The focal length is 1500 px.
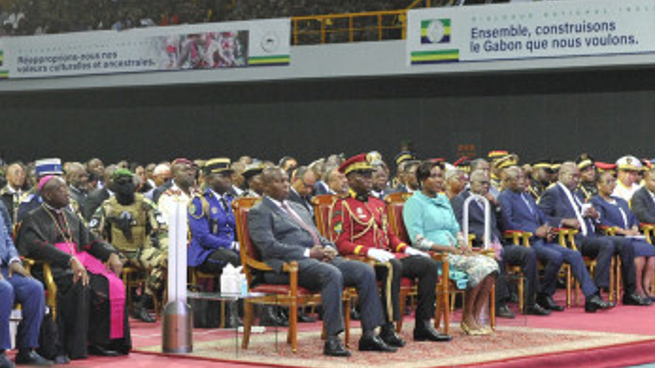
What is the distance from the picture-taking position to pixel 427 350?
33.8 ft

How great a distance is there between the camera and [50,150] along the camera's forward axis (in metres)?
29.5

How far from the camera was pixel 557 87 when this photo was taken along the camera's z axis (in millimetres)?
24275

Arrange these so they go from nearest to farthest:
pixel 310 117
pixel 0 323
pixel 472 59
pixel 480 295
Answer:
pixel 0 323
pixel 480 295
pixel 472 59
pixel 310 117

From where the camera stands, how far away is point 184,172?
43.3ft

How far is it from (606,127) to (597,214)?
997 cm

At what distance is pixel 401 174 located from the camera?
15.6 meters

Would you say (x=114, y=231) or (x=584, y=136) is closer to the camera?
(x=114, y=231)

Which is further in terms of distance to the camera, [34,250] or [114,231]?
[114,231]

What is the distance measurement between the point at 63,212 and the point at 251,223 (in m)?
1.31

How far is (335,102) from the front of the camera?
26372mm

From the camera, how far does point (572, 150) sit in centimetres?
2430

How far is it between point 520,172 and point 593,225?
1.38 metres

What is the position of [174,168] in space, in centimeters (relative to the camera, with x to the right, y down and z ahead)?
(-136, -13, 1324)

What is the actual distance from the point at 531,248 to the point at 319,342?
9.74ft

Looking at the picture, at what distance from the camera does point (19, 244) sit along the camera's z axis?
392 inches

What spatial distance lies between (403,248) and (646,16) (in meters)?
10.9

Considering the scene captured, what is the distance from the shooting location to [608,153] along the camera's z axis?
944 inches

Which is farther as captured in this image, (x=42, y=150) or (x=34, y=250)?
(x=42, y=150)

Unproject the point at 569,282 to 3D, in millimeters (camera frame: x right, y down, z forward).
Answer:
(2202, 897, 13739)

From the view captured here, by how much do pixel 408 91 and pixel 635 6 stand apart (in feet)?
18.2

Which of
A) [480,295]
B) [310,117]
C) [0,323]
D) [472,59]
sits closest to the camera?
[0,323]

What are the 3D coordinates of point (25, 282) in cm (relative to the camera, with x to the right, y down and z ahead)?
(-192, 62, 943)
